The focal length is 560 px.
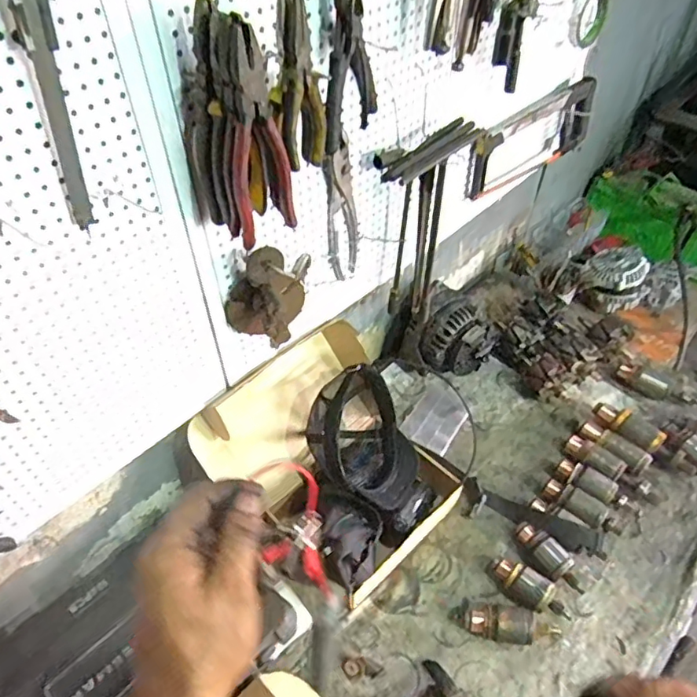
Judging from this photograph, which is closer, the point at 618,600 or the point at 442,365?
the point at 618,600

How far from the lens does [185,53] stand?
552 millimetres

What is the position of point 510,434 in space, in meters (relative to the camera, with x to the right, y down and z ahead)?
(0.318, 0.172, 1.075)

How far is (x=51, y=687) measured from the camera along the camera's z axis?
69.9 cm

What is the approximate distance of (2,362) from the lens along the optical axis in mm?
555

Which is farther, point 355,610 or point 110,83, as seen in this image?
point 355,610

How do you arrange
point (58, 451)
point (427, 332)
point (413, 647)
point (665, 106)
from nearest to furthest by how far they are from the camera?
1. point (58, 451)
2. point (413, 647)
3. point (427, 332)
4. point (665, 106)

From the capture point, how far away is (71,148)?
497 millimetres

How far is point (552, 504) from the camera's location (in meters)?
0.936

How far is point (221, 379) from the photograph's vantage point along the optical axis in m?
0.822

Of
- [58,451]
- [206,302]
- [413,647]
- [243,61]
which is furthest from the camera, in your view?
[413,647]

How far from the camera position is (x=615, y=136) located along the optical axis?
1685mm

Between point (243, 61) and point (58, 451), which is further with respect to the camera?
point (58, 451)

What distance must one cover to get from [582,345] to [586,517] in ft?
1.213

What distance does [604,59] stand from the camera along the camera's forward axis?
1462 millimetres

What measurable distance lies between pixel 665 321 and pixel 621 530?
733mm

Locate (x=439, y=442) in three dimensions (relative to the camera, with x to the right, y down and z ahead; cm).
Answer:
(17.7, 18.5, 106.2)

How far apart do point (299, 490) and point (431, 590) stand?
267mm

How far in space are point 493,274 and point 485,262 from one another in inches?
1.84

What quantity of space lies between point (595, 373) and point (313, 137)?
838 millimetres

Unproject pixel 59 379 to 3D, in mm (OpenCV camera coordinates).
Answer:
(-309, 36, 612)

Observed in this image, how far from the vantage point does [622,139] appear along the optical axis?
170.1cm

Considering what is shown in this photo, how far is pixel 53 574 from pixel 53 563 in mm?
31
